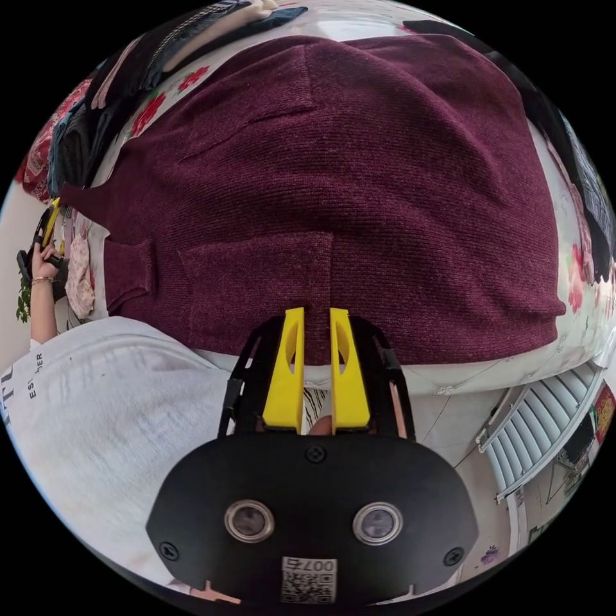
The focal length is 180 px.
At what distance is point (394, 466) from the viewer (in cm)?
3.8

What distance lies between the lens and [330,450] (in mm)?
45

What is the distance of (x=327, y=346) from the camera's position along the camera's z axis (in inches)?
6.65

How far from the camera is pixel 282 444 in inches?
1.83

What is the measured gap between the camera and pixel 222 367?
0.242 metres

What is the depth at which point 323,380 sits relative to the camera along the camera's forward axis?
0.206m
